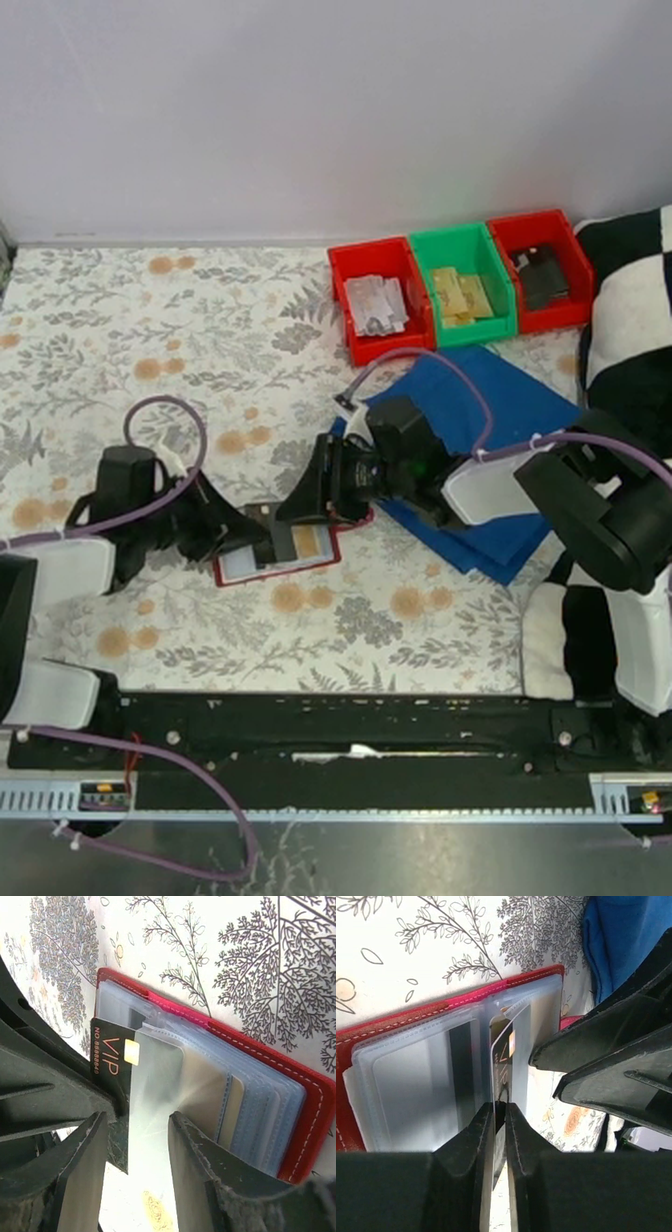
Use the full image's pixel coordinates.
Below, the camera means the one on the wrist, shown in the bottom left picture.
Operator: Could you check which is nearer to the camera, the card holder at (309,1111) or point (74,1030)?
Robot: the card holder at (309,1111)
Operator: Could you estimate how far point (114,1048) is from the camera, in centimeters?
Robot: about 16.3 centimeters
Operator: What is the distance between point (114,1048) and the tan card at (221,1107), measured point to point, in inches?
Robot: about 2.5 inches
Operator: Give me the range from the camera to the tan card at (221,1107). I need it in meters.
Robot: about 0.125 meters
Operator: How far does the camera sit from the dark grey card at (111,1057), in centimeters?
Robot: about 16.7 centimeters
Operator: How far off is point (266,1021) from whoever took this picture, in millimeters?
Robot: about 123 millimeters
